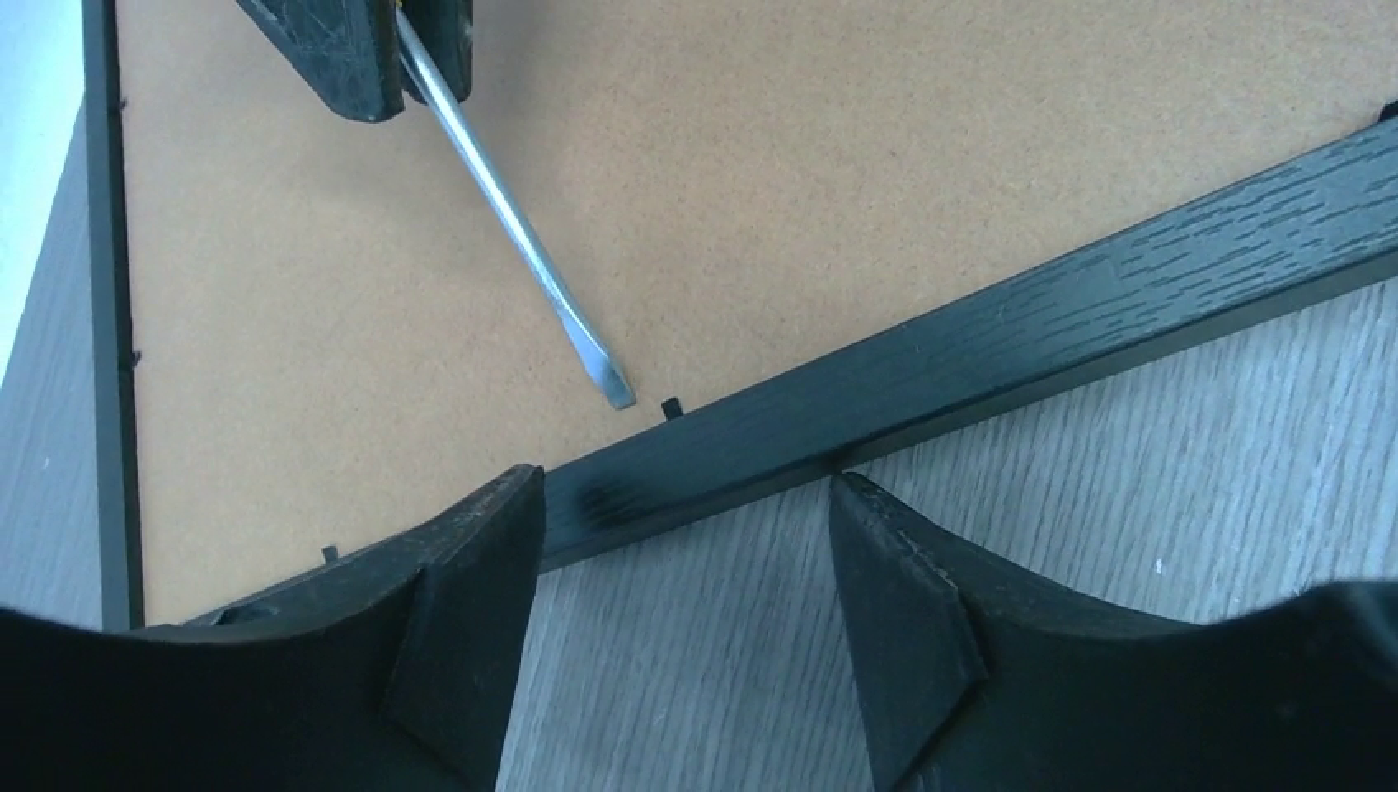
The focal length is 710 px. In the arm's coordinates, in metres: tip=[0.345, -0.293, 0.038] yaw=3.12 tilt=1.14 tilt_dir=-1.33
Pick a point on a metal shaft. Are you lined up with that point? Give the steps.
Metal shaft: at (604, 372)
Going straight down, the gripper lands at: (686, 486)
Offset right in the image ≈ -0.020 m
Offset up in the image ≈ 0.027 m
Image right, in the arm's axes = (cos(yaw), sin(yaw)) = (cos(3.12), sin(3.12)) = (-1.000, 0.022)
Image up, in the arm's axes = (-sin(yaw), cos(yaw)) = (-0.022, -1.000)
Move = offset right × image right + offset up × image up = -0.020 × (-1.000, 0.022) + 0.027 × (-0.022, -1.000) = (0.019, -0.027) m
New position = tip + move = (0.345, -0.293) + (0.019, -0.027) = (0.364, -0.320) m
Distance to move = √(0.019² + (-0.027)²) = 0.033 m
Lined up (within 0.02 m)? 0.033 ≥ 0.02, so no
